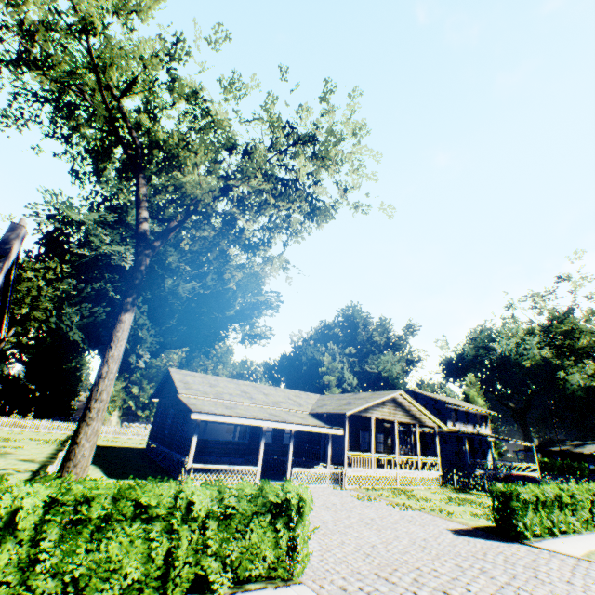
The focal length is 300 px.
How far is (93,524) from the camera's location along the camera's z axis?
5.11 meters

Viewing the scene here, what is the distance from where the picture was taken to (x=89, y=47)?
33.1 feet

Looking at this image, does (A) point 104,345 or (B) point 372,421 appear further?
(A) point 104,345

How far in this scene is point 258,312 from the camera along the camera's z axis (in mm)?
48094

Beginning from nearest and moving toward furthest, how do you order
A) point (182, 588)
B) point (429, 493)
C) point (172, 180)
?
point (182, 588)
point (172, 180)
point (429, 493)

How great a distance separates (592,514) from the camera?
48.5 ft

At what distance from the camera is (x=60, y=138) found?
11602 mm

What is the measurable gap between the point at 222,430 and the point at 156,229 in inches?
1111

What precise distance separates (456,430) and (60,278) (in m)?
52.3

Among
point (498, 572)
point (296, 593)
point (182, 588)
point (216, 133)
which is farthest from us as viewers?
point (216, 133)

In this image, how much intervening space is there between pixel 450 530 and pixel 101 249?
135 ft

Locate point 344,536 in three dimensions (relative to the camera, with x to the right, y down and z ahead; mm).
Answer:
(1552, 7915, 9836)

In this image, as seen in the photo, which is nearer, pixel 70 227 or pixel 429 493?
pixel 429 493

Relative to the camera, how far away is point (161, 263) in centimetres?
4234

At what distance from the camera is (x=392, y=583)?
6.90 m

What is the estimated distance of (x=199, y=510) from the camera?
19.5 ft

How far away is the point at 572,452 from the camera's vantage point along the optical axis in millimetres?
56281

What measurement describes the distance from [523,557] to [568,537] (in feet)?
16.6

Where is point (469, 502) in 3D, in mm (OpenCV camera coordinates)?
(10612, 12683, 18406)

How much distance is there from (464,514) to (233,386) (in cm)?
1722

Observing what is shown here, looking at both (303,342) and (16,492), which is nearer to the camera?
(16,492)

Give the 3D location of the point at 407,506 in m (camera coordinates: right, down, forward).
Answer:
(5.77, 10.94, 15.59)

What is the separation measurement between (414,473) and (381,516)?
1168 centimetres
